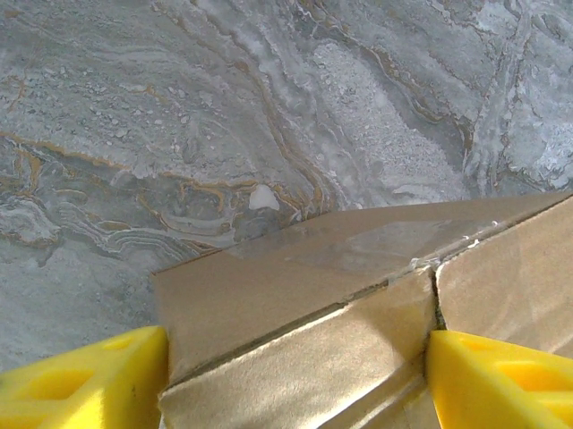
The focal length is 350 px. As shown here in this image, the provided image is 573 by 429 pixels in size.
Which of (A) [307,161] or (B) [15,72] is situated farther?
(A) [307,161]

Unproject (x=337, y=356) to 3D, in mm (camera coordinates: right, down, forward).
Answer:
(10, 32, 79)

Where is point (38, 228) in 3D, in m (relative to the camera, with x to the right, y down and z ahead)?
(-0.140, 0.007, 0.193)

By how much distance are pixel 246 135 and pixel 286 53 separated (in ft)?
0.225

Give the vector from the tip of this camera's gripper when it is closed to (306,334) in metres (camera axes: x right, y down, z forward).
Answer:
(0.002, -0.009, -0.017)

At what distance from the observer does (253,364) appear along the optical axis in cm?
7.1

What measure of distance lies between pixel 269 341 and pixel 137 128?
185mm

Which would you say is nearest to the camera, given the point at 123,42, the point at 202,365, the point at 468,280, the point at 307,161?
the point at 202,365

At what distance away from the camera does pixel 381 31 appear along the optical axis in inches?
11.12

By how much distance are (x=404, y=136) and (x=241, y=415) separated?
0.263 metres

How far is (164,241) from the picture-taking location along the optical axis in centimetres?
21.8

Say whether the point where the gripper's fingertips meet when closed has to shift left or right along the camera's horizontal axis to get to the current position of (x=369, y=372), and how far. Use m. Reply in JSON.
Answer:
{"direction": "right", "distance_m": 0.017}

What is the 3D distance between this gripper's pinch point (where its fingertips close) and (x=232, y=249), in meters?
0.135

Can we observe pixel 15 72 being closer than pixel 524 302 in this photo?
No

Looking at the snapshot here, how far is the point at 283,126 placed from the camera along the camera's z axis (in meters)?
0.249

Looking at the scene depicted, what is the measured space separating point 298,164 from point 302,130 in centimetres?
2.5

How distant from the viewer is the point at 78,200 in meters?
0.201

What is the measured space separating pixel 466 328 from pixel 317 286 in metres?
0.041

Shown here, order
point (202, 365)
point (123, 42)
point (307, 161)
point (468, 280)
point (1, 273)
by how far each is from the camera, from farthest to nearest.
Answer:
point (307, 161) > point (123, 42) > point (1, 273) > point (468, 280) > point (202, 365)

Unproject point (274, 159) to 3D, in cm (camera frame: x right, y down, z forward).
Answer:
(-1.2, -3.9, 24.6)

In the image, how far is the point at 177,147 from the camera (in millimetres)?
222

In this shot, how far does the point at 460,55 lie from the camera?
1.030 ft

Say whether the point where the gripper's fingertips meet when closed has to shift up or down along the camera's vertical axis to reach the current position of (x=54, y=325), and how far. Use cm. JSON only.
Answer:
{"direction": "down", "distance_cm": 2.7}

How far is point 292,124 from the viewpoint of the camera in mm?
251

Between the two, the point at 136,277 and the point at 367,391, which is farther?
the point at 136,277

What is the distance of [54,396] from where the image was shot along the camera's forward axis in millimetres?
69

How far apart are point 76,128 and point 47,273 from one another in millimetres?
84
